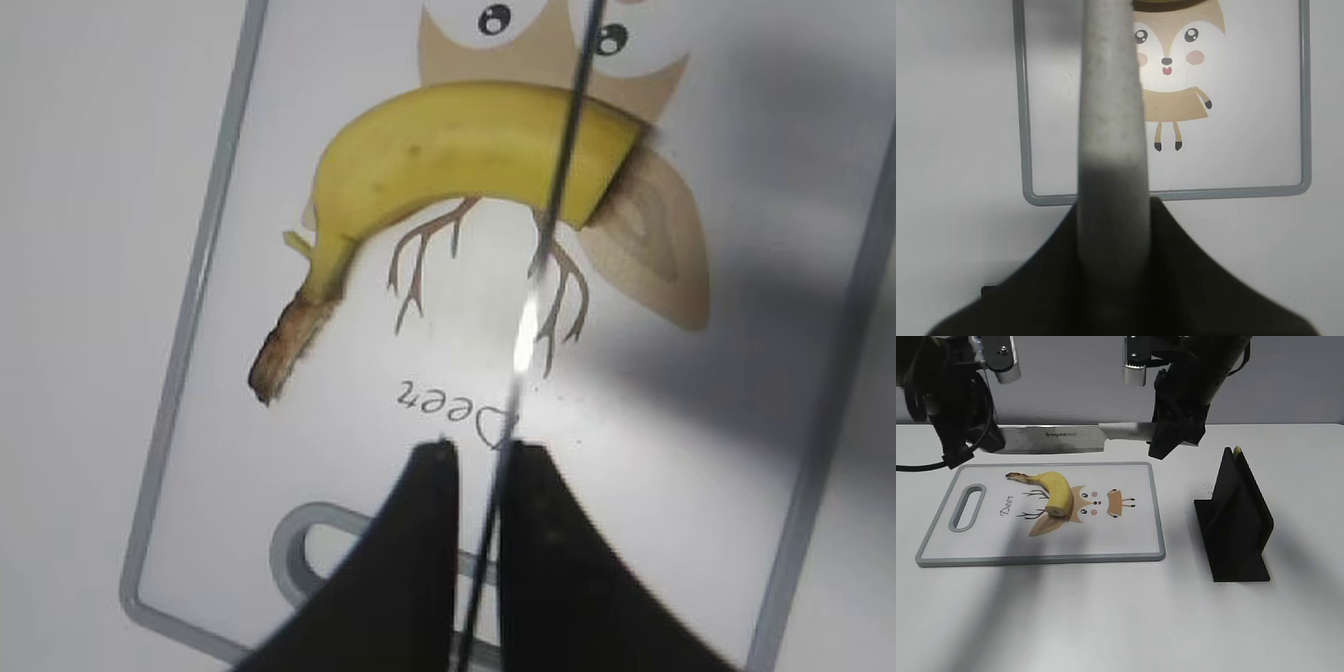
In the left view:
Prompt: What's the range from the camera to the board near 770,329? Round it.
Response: Approx. 26cm

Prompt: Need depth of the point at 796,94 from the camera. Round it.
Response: Approx. 25cm

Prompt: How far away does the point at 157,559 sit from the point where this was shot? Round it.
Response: Approx. 34cm

